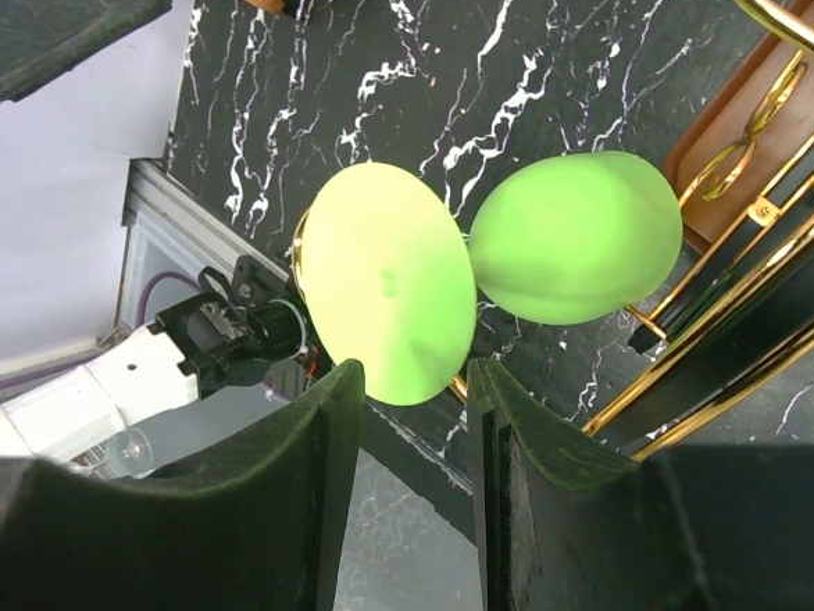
Operator: How much does the wrist need to advance for the fingertips to be even with the bowl seen at 577,239, in centimeters? A rough figure will do. Digits only.
Robot: 9
Operator: distance left right from fingers to the bowl seen at 577,239, in centimeters? A rough figure will do. Digits only. Use signs: + is right.
Robot: 7
